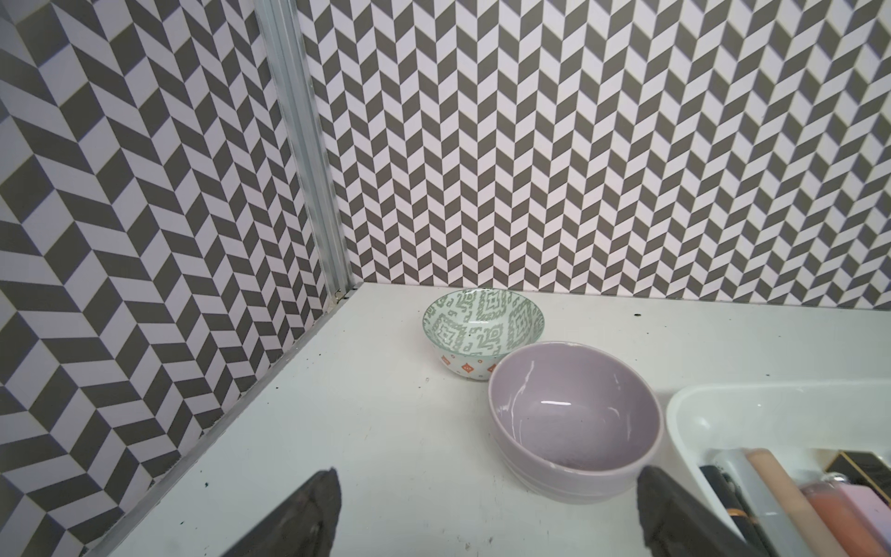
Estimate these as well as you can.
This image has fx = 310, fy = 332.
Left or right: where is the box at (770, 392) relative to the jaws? right
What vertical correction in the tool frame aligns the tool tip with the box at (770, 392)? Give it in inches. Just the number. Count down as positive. 2.6
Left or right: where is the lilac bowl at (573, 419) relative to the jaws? right
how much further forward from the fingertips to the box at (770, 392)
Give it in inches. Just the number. 4.3
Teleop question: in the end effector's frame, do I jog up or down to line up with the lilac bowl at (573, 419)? down
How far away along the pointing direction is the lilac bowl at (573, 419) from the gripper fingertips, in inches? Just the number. 5.4
